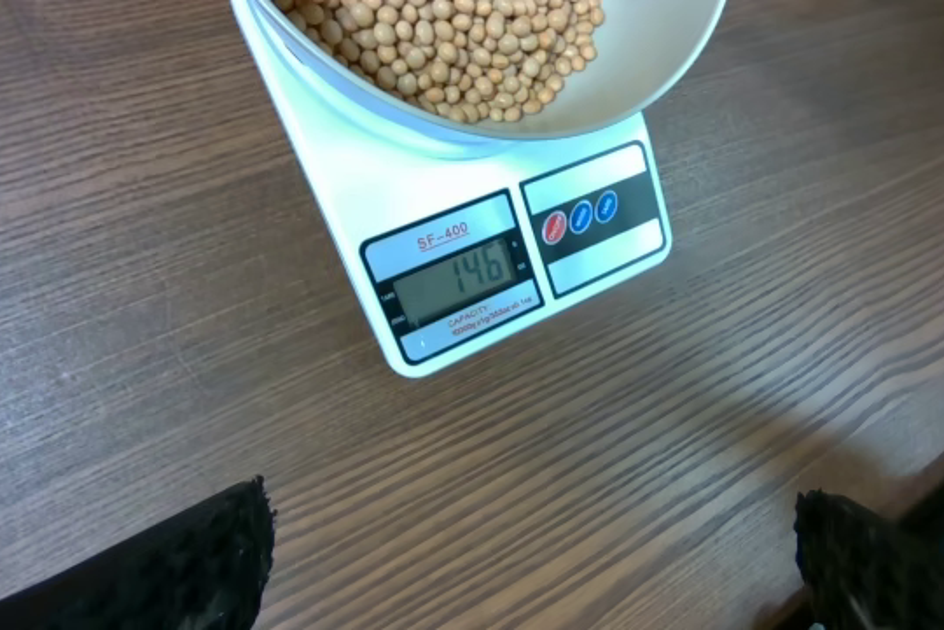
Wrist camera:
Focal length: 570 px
The longest visible dimension of the display at column 444, row 287 is 4.9 cm.
From the lens, the scale at column 486, row 237 is about 24.3 cm away.
To fit around the display at column 444, row 287, the fingers should spread 2.1 cm.
